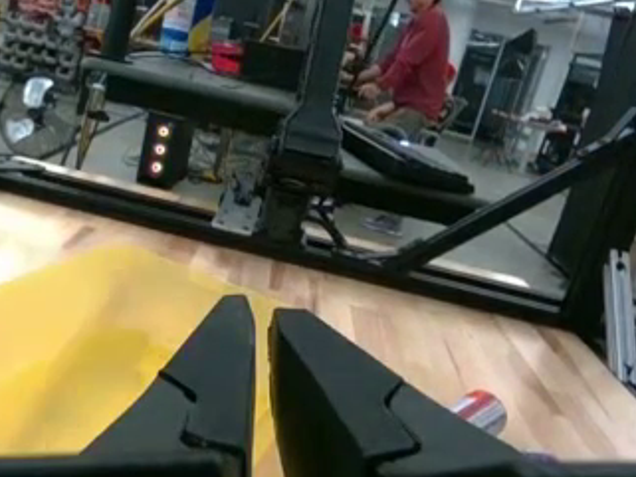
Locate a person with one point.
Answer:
[419, 42]

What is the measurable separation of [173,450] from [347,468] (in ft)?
0.065

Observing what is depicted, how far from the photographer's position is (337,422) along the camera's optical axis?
0.234 feet

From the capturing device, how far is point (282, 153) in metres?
0.734

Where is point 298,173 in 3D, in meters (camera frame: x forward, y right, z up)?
(0.745, -0.025, 0.076)

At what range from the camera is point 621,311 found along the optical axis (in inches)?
32.63

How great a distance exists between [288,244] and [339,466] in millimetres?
835

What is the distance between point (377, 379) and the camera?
7.9 cm

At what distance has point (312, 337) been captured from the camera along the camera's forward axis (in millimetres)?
90

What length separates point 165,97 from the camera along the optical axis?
0.947 metres

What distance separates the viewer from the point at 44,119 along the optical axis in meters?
3.044

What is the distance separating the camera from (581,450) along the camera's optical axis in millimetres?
627

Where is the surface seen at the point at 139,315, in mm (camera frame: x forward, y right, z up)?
(455, -130, -56)

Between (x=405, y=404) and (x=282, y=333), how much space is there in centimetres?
2.6
